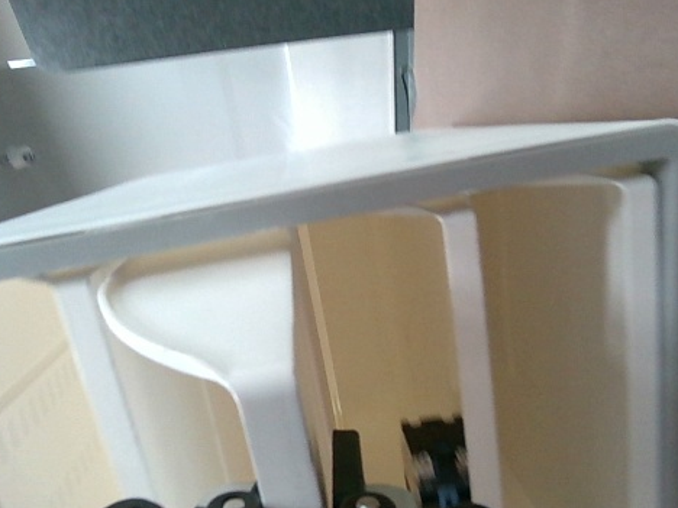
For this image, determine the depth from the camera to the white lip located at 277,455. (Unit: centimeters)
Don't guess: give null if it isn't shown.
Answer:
11.8 cm
